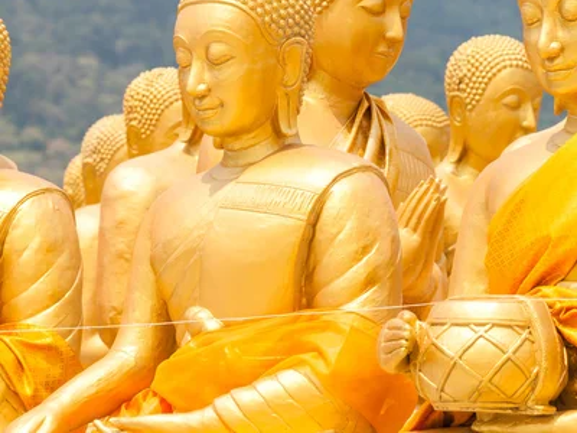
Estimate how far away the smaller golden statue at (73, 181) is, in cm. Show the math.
Opposite edges: (72, 158), (76, 209)
Real size ≈ 30.7 cm
Size in pixels = √((76 − 72)² + (209 − 158)²) = 51 px
Focal length ≈ 3540 px
Depth = focal length × real size / size in pixels = 3540 × 30.7 / 51 = 2130.9 cm
